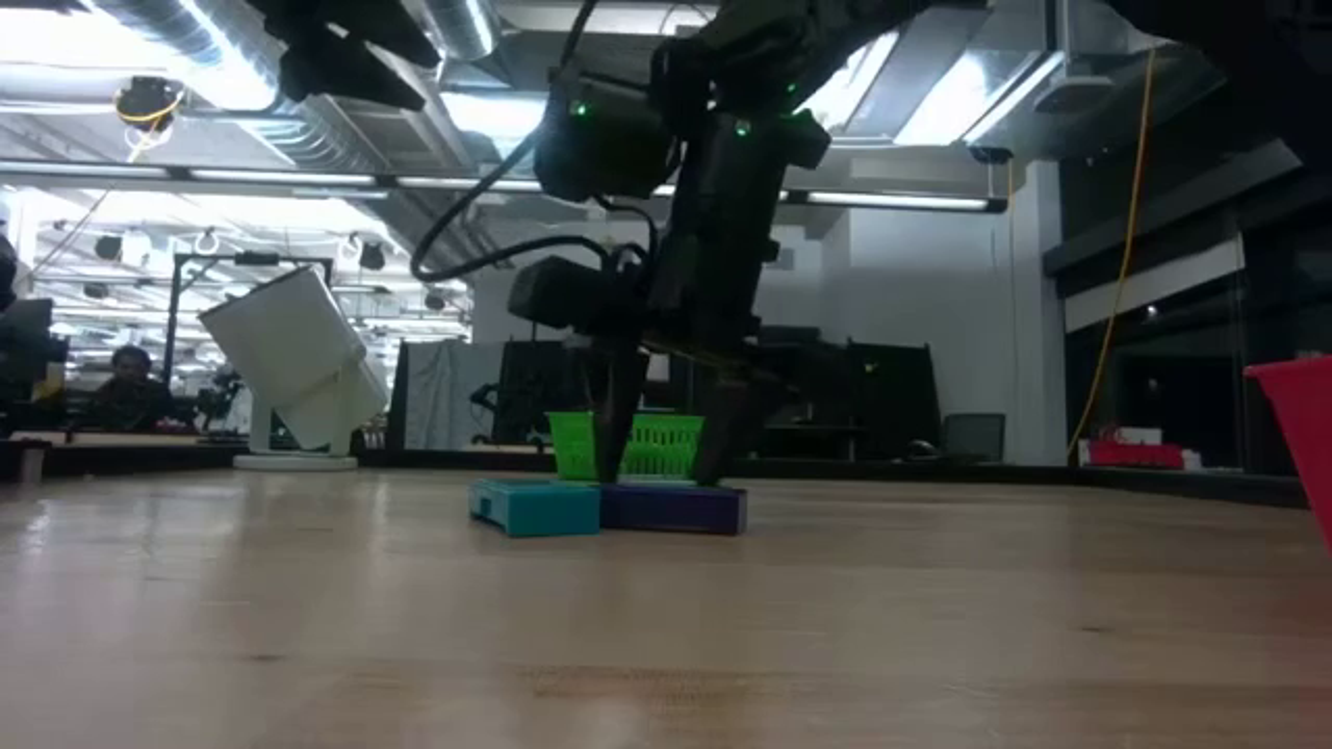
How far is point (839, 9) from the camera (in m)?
0.355
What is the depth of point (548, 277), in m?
0.304
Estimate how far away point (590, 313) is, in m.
0.311
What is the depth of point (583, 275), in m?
0.313
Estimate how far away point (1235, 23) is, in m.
0.378
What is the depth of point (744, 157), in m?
0.348
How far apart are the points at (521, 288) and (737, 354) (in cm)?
11.9
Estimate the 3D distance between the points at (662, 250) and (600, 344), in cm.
7.2
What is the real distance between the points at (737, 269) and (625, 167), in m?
0.081
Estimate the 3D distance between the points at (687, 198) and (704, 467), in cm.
14.3
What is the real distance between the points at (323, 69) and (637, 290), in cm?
30.9
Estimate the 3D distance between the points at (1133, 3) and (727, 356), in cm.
33.1
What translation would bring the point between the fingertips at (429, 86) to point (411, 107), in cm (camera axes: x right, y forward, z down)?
-2.0, 1.8, 0.8
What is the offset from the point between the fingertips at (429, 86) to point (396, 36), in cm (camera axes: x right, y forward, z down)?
-0.6, -4.6, -1.3
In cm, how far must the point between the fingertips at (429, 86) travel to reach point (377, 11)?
6.0
